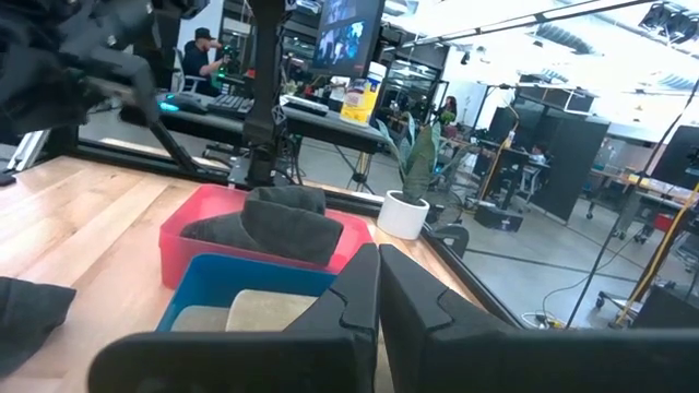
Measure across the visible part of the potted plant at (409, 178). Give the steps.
Actual size ≈ 19.9 cm
Opposite edges: (409, 142), (409, 239)
Apparent size = 239 - 142 = 97 px
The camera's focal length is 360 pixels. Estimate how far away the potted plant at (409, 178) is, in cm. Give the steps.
Distance from the camera = focal length · actual size / apparent size = 360 · 19.9 / 97 = 73.9 cm
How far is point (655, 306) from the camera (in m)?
1.76
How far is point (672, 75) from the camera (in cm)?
391.3
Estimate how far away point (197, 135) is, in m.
1.04
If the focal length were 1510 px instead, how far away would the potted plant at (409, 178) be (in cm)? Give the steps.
Distance from the camera = focal length · actual size / apparent size = 1510 · 19.9 / 97 = 309.8 cm
